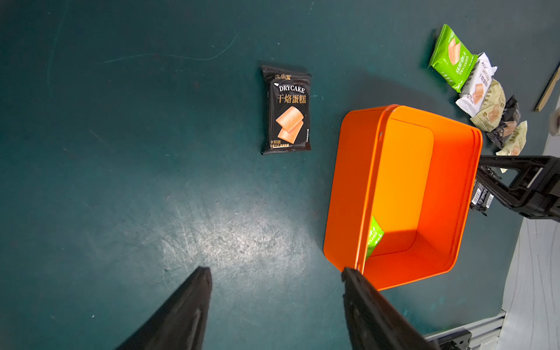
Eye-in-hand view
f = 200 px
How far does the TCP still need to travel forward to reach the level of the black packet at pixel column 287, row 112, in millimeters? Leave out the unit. 123
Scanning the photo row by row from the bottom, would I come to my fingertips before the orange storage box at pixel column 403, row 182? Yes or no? Yes
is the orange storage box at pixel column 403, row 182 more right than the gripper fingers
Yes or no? Yes
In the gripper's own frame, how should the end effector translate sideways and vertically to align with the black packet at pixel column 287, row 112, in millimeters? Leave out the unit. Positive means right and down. 9, -51
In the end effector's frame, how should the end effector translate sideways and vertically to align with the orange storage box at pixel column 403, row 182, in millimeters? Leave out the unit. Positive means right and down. 181, 53
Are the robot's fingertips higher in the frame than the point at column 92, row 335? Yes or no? Yes
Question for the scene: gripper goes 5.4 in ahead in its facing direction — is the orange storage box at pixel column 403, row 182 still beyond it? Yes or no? Yes
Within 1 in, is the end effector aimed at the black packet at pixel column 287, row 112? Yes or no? No
